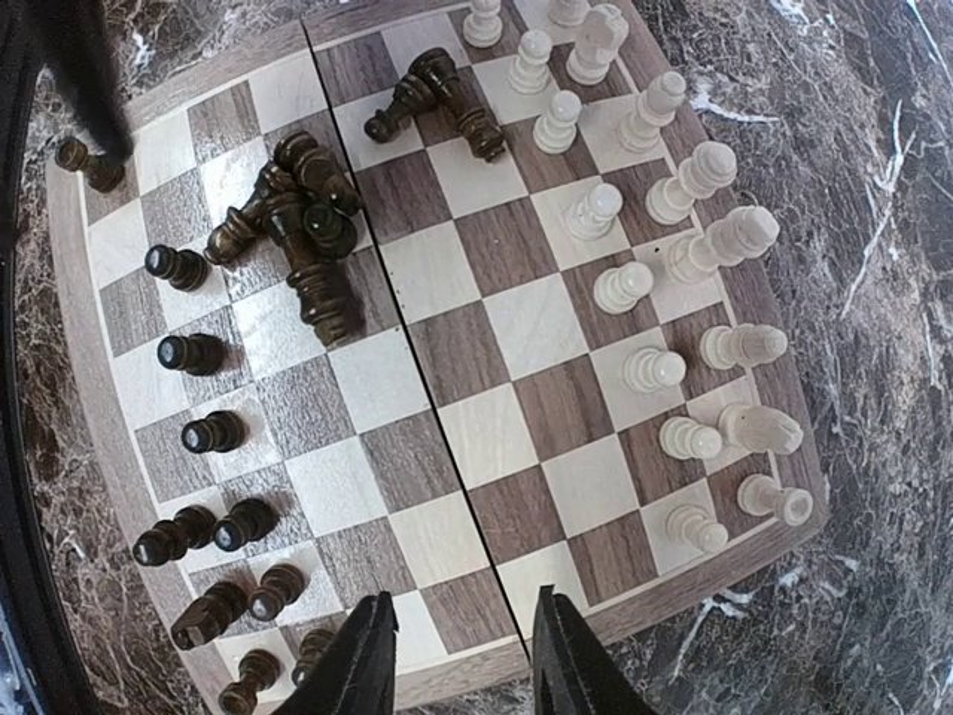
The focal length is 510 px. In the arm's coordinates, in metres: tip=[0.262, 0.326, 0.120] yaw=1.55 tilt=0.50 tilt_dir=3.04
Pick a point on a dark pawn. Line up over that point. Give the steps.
Dark pawn: at (164, 544)
Going straight down, the gripper lands at: (455, 517)
Offset right in the image ≈ -0.095 m
Offset up in the image ≈ -0.005 m
Image right, in the arm's axes = (cos(yaw), sin(yaw)) = (cos(1.55), sin(1.55)) = (0.021, 1.000)
Image up, in the arm's axes = (-sin(yaw), cos(yaw)) = (-1.000, 0.021)
Move = offset right × image right + offset up × image up = -0.095 × (0.021, 1.000) + (-0.005) × (-1.000, 0.021) = (0.003, -0.095) m
New position = tip + move = (0.262, 0.326) + (0.003, -0.095) = (0.265, 0.231) m
Length of the move = √(0.003² + (-0.095)²) = 0.095 m
Lined up before moving (within 0.02 m)? 0.095 ≥ 0.02, so no
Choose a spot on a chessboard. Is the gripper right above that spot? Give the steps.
Chessboard: at (457, 461)
Going straight down, the gripper lands at: (455, 517)
Offset right in the image ≈ 0.002 m
Offset up in the image ≈ 0.020 m
Image right, in the arm's axes = (cos(yaw), sin(yaw)) = (cos(1.55), sin(1.55)) = (0.021, 1.000)
Image up, in the arm's axes = (-sin(yaw), cos(yaw)) = (-1.000, 0.021)
Move = offset right × image right + offset up × image up = 0.002 × (0.021, 1.000) + 0.020 × (-1.000, 0.021) = (-0.020, 0.002) m
New position = tip + move = (0.262, 0.326) + (-0.020, 0.002) = (0.242, 0.328) m
Length of the move = √((-0.020)² + 0.002²) = 0.02010 m
Lined up (within 0.02 m)? 0.02010 ≥ 0.02, so no
